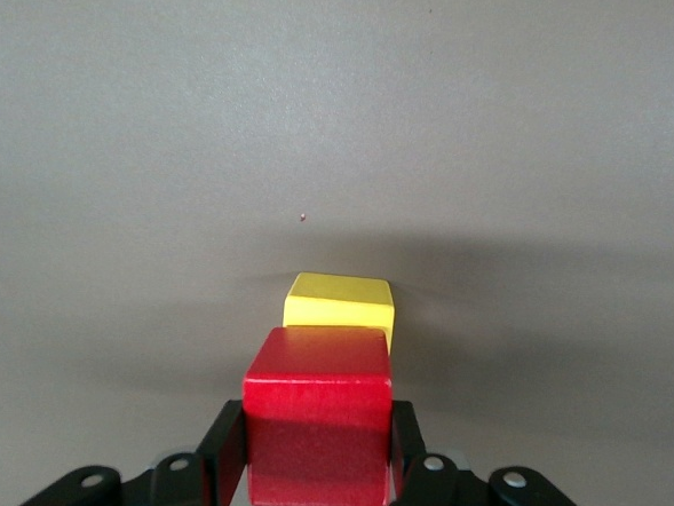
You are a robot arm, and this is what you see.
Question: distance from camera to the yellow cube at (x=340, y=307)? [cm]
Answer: about 20.1 cm

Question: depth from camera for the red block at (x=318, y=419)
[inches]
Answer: about 5.7 in

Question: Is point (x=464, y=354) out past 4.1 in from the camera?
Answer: yes

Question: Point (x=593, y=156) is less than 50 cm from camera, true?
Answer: yes

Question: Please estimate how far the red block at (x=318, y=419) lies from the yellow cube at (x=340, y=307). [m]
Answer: about 0.064 m

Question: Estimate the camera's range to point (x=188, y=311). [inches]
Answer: about 9.9 in

